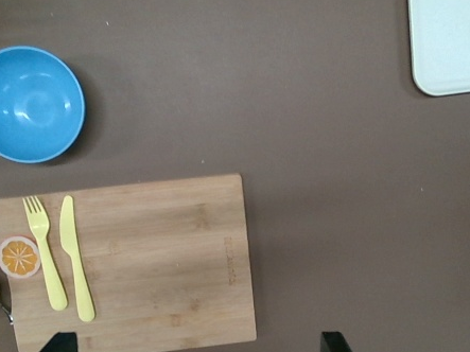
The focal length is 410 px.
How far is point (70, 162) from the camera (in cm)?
54.5
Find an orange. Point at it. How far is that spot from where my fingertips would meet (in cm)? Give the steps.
Where the fingertips would meet: pixel (200, 341), depth ≈ 16.4 cm
Orange: pixel (18, 260), depth ≈ 54.2 cm
Ahead = object depth - fingertip depth = 54.2 - 16.4 = 37.8 cm
Right of the fingertips ≈ -26.5 cm
Down from the fingertips ≈ 3.7 cm
Distance = sqrt(ahead^2 + right^2 + down^2) = sqrt(37.8^2 + (-26.5)^2 + 3.7^2) = 46.3 cm
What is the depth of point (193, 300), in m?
0.57
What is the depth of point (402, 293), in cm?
59.5
